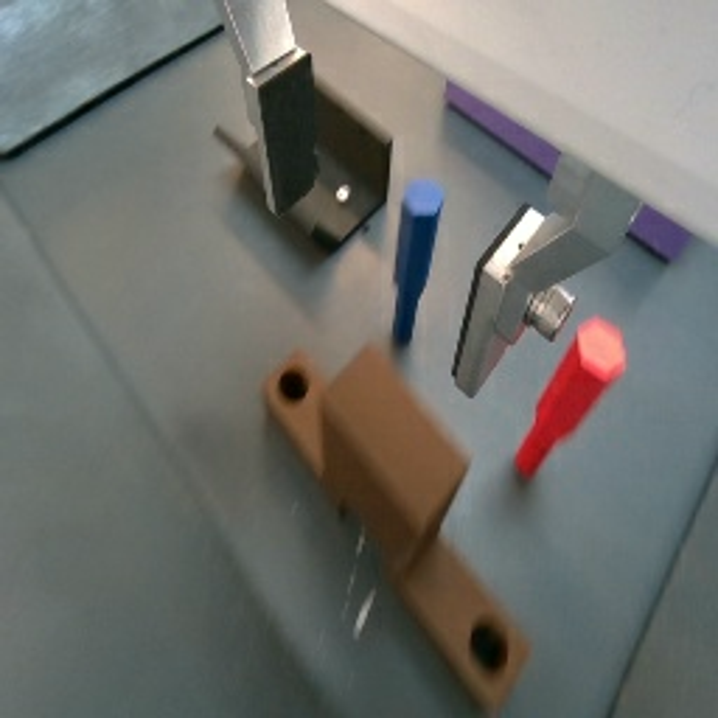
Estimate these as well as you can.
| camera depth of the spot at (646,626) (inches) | 9.4 |
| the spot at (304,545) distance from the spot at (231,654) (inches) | 2.5 |
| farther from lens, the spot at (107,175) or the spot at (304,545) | spot at (107,175) |
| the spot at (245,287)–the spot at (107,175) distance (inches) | 6.5 |
